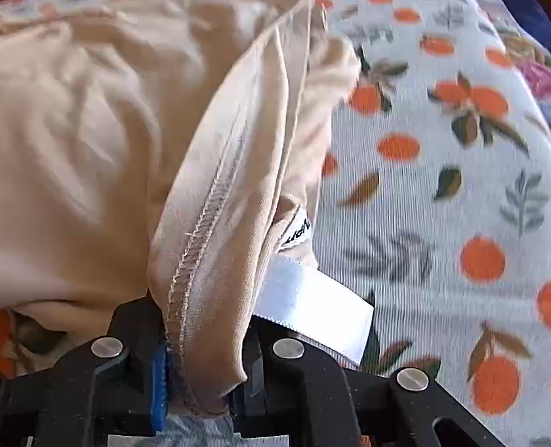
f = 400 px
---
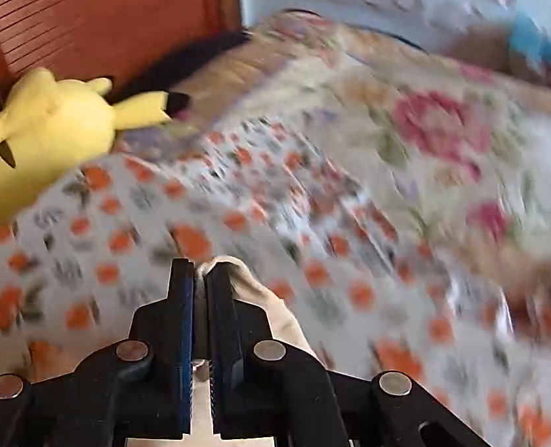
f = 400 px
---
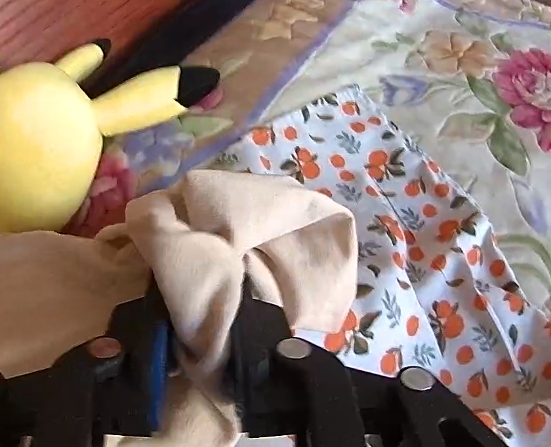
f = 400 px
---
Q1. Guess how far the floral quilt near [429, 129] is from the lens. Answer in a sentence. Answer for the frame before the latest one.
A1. The depth is 894 mm.

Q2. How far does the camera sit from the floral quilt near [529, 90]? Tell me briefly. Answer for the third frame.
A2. 536 mm or so.

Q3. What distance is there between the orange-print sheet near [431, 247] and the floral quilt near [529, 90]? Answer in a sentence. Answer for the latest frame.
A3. That's roughly 359 mm.

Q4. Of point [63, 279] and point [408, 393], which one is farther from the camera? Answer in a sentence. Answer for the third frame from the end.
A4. The farther one is point [63, 279].

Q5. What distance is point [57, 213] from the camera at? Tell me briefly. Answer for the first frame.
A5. About 180 mm.

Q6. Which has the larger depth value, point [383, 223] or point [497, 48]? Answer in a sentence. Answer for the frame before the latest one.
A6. The farther one is point [497, 48].

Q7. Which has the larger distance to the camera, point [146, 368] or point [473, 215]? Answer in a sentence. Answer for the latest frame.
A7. The more distant is point [473, 215].

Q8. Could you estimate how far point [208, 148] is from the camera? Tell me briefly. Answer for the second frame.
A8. 737 mm, roughly.

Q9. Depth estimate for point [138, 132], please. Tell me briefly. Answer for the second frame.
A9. About 725 mm from the camera.

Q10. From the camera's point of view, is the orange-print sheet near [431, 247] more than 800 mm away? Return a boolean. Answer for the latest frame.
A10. false

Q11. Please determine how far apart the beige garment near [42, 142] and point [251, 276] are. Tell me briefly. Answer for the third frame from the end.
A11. Just about 163 mm.

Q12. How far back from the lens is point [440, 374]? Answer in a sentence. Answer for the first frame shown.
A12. The depth is 149 mm.

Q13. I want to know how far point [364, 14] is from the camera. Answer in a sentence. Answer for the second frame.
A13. Point [364, 14] sits about 1737 mm away.

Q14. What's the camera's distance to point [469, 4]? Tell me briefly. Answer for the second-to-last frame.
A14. Roughly 1453 mm.

